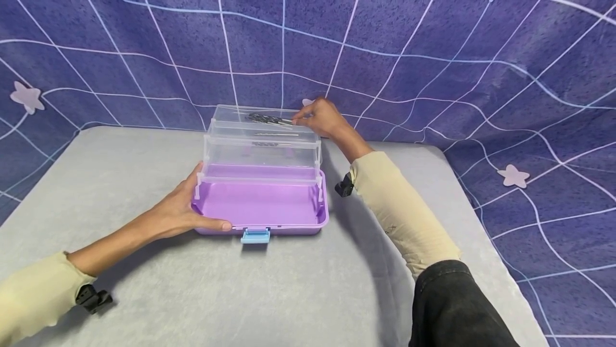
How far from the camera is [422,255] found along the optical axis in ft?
1.004

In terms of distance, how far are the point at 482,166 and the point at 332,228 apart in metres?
0.426

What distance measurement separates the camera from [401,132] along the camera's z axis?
663mm

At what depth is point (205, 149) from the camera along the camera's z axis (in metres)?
0.467

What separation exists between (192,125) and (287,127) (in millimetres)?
288

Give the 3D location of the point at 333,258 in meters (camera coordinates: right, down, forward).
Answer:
(0.040, 0.190, 0.465)

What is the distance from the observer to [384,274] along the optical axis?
454 mm

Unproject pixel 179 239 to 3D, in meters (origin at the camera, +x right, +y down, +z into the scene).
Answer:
(-0.258, 0.140, 0.440)

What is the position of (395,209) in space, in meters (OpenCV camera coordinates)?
(0.122, 0.060, 0.343)

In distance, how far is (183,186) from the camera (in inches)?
16.56

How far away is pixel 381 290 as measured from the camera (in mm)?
437

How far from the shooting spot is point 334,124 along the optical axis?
0.443 metres

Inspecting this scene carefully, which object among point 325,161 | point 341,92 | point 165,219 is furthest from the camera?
point 325,161

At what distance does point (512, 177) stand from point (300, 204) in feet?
1.598

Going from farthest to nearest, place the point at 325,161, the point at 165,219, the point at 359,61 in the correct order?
the point at 325,161 > the point at 359,61 > the point at 165,219

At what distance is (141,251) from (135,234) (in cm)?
11.5

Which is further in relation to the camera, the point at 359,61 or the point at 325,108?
the point at 325,108

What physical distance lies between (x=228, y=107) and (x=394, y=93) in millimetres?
378

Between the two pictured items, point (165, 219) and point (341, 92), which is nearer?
point (165, 219)

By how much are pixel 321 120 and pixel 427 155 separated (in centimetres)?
41.1

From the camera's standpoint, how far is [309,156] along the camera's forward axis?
61.5 cm

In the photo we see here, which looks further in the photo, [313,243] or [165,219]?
[313,243]

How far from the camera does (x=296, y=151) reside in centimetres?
60.9
